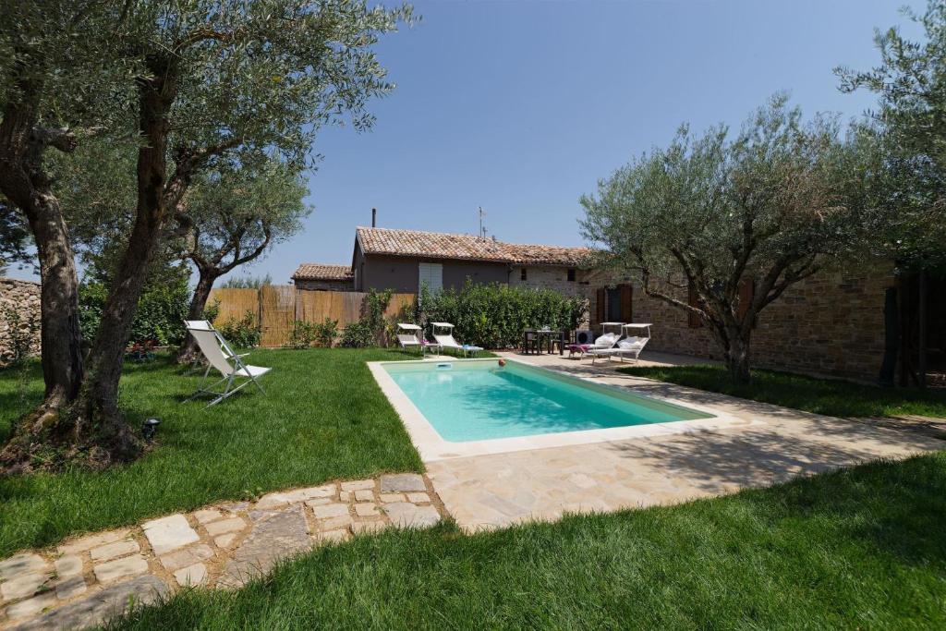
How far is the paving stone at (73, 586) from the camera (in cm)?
194.8
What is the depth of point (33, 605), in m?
1.824
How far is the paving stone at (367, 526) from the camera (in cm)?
254.3
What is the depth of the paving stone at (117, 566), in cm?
209.4
